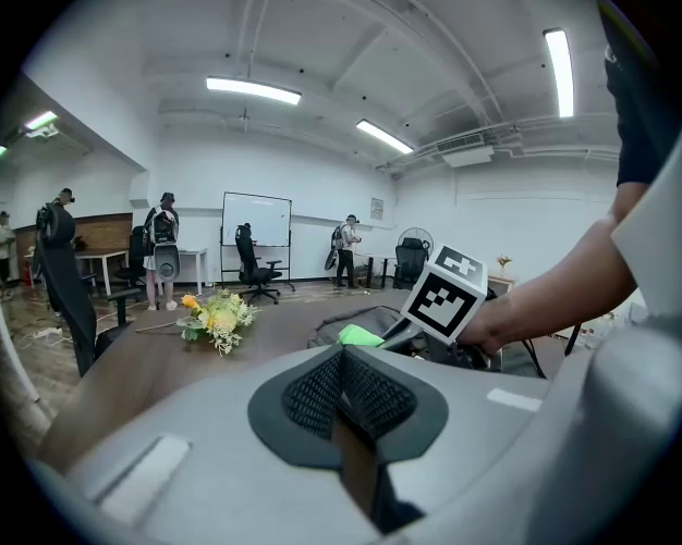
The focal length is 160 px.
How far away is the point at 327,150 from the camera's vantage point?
3013 millimetres

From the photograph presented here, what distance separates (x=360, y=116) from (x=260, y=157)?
1.919 metres

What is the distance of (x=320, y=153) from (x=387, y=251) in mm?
2972

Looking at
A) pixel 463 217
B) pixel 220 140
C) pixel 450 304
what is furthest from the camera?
pixel 463 217

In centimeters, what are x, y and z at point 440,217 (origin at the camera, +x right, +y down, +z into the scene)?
(221.2, -121.6, 319.3)

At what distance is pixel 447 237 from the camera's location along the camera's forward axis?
3.117m

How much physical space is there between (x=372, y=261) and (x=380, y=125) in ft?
8.810

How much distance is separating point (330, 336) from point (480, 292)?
0.286 meters

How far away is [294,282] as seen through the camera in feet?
11.053

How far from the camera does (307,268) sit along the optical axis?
3.469 m

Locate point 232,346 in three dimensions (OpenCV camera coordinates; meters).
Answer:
(-0.242, 0.169, 0.313)

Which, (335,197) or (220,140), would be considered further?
(335,197)

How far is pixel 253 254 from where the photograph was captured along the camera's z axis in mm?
1982

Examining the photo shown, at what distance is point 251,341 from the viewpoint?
0.346 meters

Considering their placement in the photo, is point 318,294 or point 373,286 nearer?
point 318,294

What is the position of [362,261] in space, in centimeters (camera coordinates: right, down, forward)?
(52.1, -26.7, 397.8)

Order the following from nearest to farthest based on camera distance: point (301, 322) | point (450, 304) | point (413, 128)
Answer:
point (450, 304) < point (301, 322) < point (413, 128)

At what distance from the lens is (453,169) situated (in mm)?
2760

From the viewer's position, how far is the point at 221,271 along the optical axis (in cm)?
232.8

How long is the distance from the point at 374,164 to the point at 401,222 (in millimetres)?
1653

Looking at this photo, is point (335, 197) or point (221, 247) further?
point (335, 197)

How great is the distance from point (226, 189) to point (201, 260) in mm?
1329

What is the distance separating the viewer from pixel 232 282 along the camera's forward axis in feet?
8.857
